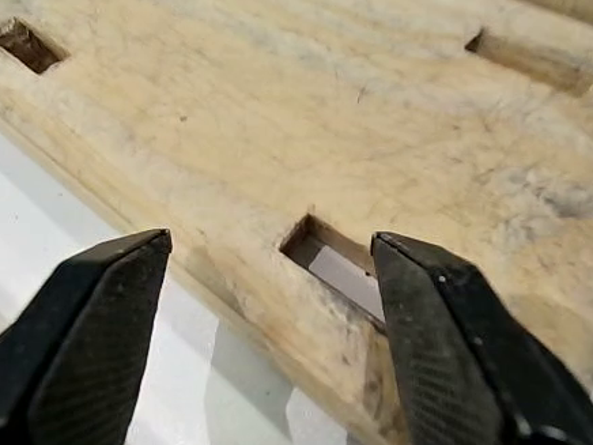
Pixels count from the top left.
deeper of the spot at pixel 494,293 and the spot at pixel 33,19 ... the spot at pixel 33,19
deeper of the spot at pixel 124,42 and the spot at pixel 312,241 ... the spot at pixel 124,42
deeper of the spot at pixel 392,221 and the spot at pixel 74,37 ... the spot at pixel 74,37
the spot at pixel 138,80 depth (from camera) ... 13.4 cm
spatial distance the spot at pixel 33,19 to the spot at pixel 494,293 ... 17.7 cm
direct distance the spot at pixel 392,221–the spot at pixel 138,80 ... 9.3 cm
